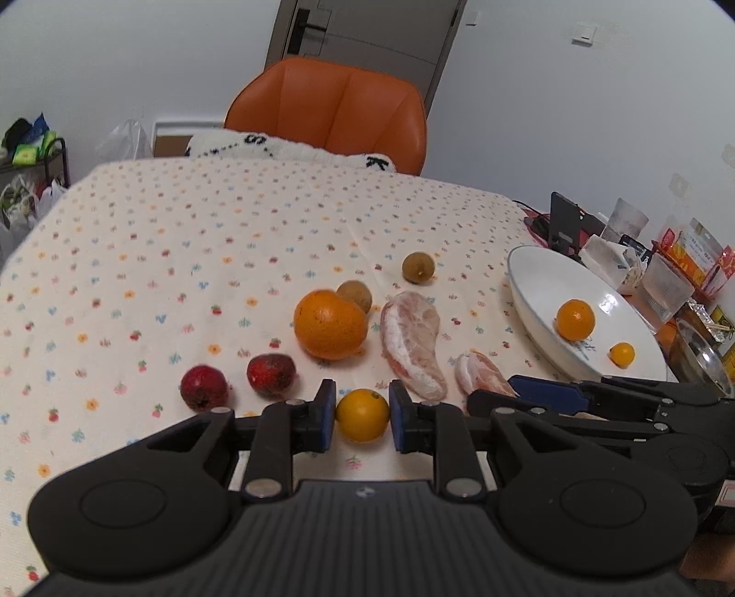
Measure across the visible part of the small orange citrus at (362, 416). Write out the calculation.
True span ~ 2.4 cm
Edge pixels: (362, 388), (362, 444)
Apparent span = 444 - 388 = 56 px
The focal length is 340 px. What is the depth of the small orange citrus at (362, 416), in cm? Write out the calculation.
Depth = focal length * true span / apparent span = 340 * 2.4 / 56 = 14.6 cm
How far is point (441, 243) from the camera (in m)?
0.370
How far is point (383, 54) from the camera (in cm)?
134.6
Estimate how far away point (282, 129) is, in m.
0.733
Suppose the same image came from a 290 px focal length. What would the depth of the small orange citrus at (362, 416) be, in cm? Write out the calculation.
Depth = focal length * true span / apparent span = 290 * 2.4 / 56 = 12.4 cm
